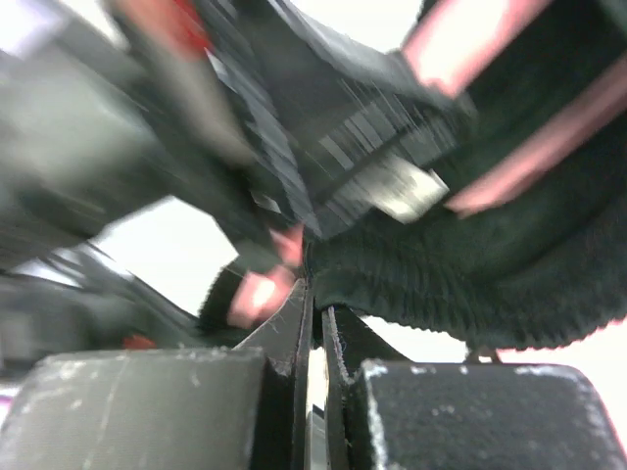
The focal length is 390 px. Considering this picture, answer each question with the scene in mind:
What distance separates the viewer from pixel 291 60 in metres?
0.096

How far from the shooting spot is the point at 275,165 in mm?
111

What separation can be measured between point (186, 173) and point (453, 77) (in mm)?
108

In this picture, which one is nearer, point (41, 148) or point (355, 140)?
point (41, 148)

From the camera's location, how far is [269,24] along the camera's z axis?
0.289ft

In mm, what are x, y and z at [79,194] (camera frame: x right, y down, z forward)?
(-60, -12, 95)

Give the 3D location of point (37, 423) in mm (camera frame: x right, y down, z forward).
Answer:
(-23, 15, 31)

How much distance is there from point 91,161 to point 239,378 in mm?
80

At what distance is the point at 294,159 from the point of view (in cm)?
11.6

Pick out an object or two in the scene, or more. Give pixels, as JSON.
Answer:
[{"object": "shorts", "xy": [470, 264]}, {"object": "hanger", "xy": [529, 166]}]

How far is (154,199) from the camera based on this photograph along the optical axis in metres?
0.101

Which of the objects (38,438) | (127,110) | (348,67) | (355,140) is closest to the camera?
(38,438)

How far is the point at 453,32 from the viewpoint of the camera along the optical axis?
132 millimetres

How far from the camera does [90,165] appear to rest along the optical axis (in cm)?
9.0

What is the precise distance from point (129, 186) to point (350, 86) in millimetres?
66

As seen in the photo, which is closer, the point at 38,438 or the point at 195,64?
the point at 38,438

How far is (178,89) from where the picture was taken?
0.268ft
